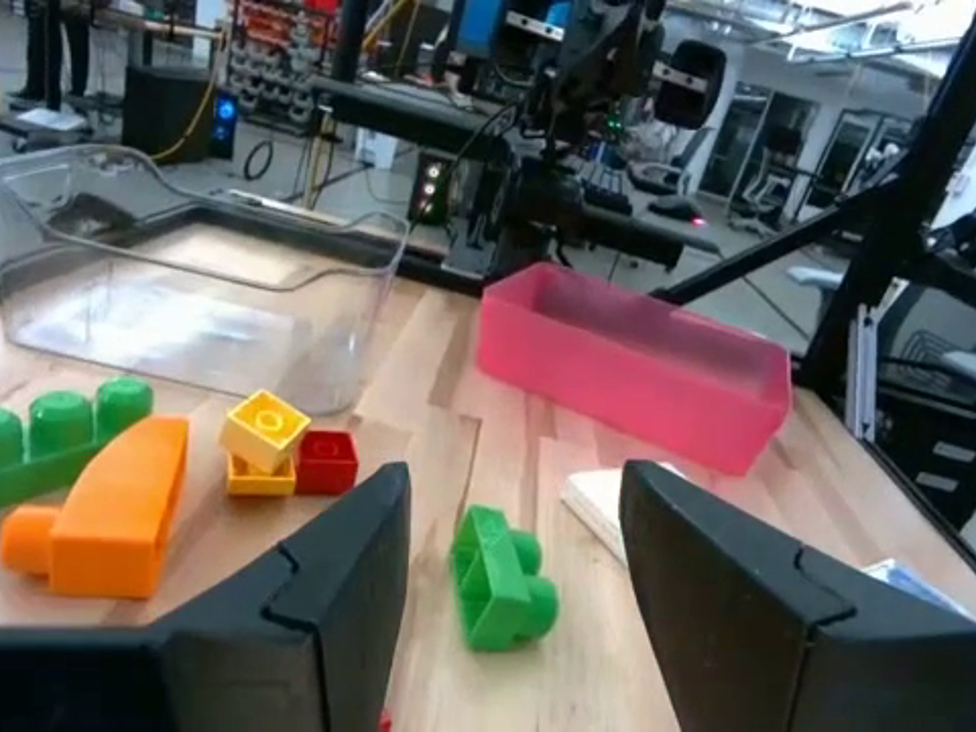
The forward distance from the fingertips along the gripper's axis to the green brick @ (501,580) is 0.139m.
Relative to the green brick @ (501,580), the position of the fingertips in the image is higher.
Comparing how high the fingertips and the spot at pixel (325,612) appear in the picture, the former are higher.
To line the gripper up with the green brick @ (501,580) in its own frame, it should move 0.006m to the right and 0.125m down.
